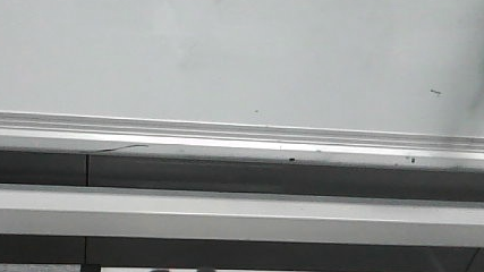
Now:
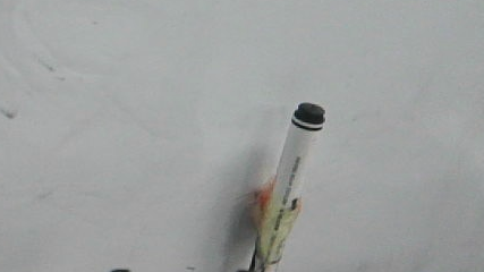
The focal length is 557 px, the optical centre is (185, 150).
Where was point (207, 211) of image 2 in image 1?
[472, 9]
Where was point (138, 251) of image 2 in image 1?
[377, 58]
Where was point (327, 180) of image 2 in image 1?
out of view
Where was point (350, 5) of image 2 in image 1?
out of view
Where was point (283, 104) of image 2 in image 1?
out of view
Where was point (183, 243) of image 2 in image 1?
[433, 53]
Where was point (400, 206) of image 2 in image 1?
out of view
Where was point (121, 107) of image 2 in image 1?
out of view
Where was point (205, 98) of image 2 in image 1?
out of view
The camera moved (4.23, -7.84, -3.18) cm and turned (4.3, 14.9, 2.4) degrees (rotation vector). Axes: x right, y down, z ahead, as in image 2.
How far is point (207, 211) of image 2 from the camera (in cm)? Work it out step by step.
In image 1: (472, 9)
Lens distortion: small
Without the rotation = (472, 9) rotated by (-4.3, -14.9, -2.4) degrees = (300, 56)
Disparity in y = 56 − 211 = -155 px
Pixels from centre = 56 − 150 = -94 px
Depth = (focal length × move down − pixels from centre × move ahead) / disparity = (557 × (-7.84) − (-94) × (-3.18)) / (-155) = (-4366.88 − 298.92) / (-155) = -4665.8 / (-155) = 30.1 cm
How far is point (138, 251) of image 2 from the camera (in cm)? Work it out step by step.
In image 1: (377, 58)
Lens distortion: small
Without the rotation = (377, 58) rotated by (-4.3, -14.9, -2.4) degrees = (221, 100)
Disparity in y = 100 − 251 = -151 px
Pixels from centre = 100 − 150 = -50 px
Depth = (focal length × move down − pixels from centre × move ahead) / disparity = (557 × (-7.84) − (-50) × (-3.18)) / (-151) = (-4366.88 − 159) / (-151) = -4525.88 / (-151) = 30.0 cm
